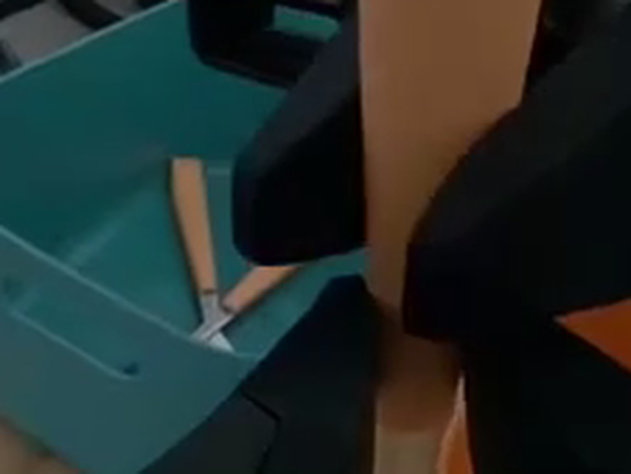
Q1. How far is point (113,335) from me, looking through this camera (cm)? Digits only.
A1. 31.7

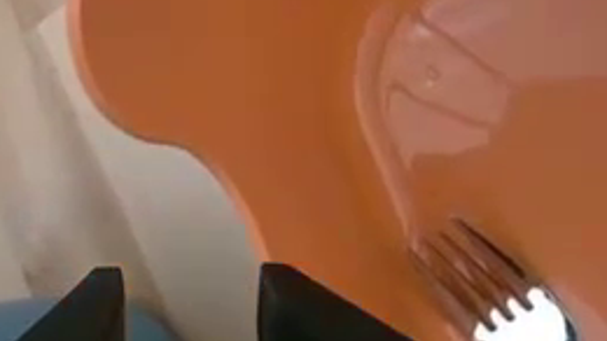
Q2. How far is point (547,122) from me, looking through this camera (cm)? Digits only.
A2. 21.6

